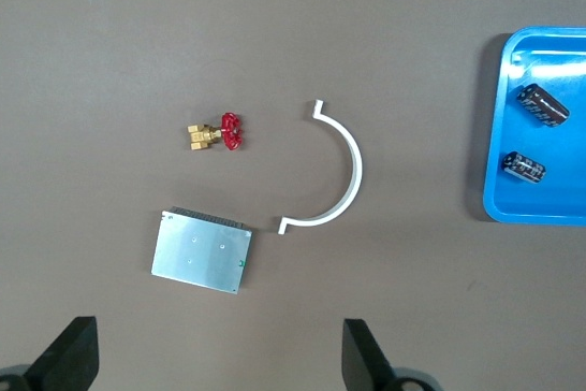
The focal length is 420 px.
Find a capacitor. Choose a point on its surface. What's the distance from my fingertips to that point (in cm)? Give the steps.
Where the fingertips would meet: at (219, 341), depth ≈ 16.4 cm
Capacitor: at (517, 165), depth ≈ 57.2 cm
Ahead = object depth − fingertip depth = 57.2 − 16.4 = 40.8 cm
Right of the fingertips ≈ 38.7 cm
Down from the fingertips ≈ -8.7 cm
Distance = √(ahead² + right² + down²) = √(40.8² + 38.7² + (-8.7)²) = 56.9 cm
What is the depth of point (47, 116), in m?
0.611
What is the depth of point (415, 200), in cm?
60.9
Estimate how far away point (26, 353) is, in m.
0.676
